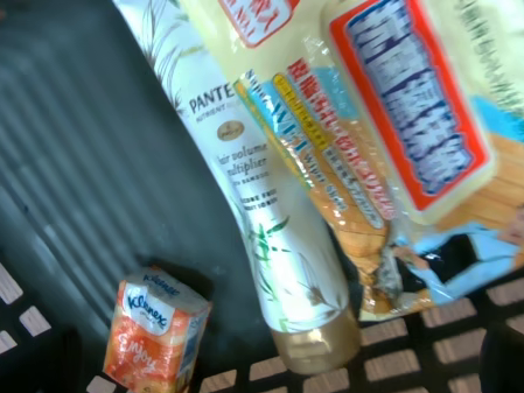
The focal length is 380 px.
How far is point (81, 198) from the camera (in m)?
0.228
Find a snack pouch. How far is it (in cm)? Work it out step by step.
Location: (160, 316)
Endpoints: (111, 326), (197, 350)
Apparent size = √((197 − 111)² + (350 − 326)²) = 89 px
True size ≈ 5.3 cm
Depth = focal length × true size ÷ apparent size = 380 × 5.3 ÷ 89 = 22.6 cm
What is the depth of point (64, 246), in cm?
24.1
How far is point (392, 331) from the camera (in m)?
0.207
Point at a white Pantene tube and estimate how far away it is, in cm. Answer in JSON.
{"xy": [298, 273], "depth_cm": 17.6}
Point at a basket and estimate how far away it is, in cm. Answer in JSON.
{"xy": [61, 194], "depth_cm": 22.8}
